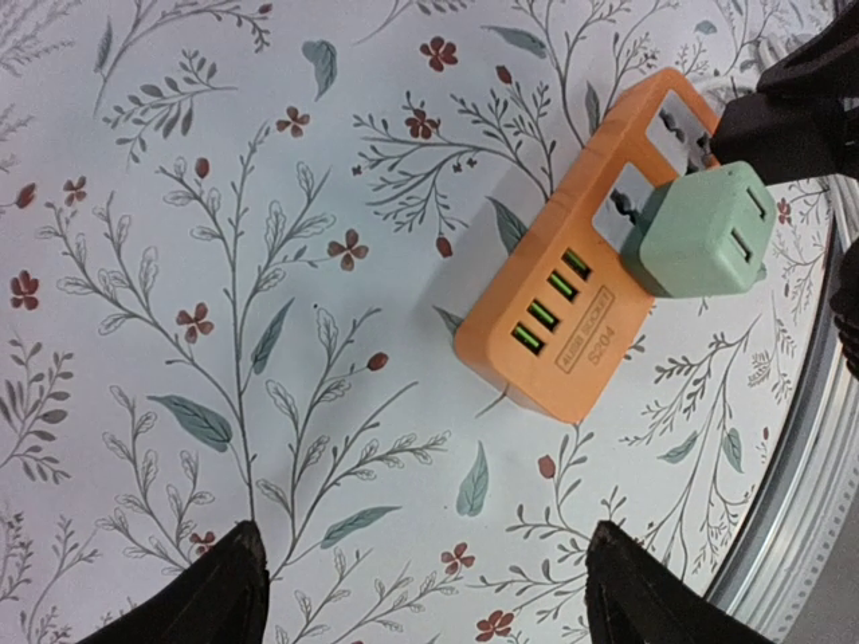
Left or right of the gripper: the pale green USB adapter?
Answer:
Right
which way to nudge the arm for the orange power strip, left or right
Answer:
Right
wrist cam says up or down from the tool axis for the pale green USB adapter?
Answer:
Up
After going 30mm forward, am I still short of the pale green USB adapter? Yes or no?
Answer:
Yes
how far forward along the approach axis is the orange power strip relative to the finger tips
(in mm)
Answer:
Around 70mm
